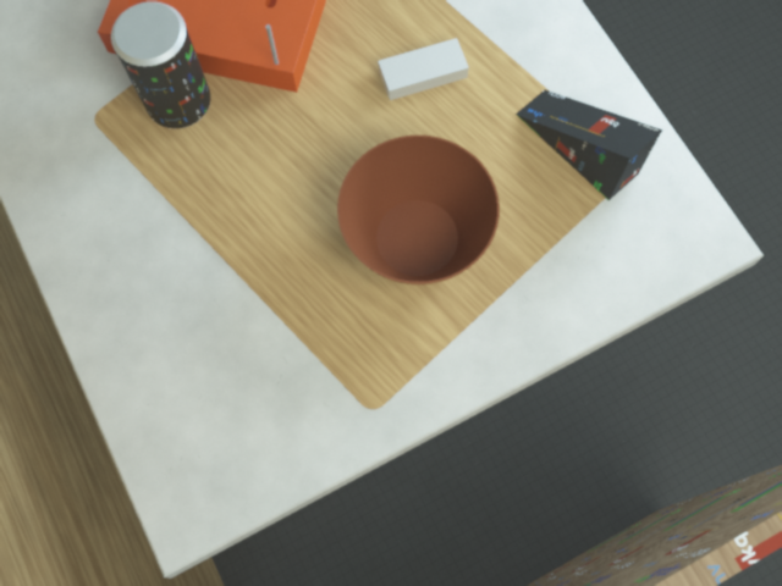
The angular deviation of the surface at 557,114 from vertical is 55 degrees.
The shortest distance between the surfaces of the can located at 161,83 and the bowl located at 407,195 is 17.7 centimetres.
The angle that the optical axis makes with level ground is 71 degrees.
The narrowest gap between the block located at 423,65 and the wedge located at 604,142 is 6.2 centimetres.
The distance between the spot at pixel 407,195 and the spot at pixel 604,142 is 18.9 centimetres.
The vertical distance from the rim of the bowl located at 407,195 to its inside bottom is 7.1 centimetres.
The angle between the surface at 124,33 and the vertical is 90 degrees.
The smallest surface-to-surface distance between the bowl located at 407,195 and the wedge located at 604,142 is 9.9 centimetres.
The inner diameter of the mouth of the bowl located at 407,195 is 13.8 centimetres.
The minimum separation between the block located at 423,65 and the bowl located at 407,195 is 9.4 centimetres.
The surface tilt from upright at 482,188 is 20 degrees.
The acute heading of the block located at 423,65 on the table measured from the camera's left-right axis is 18 degrees.
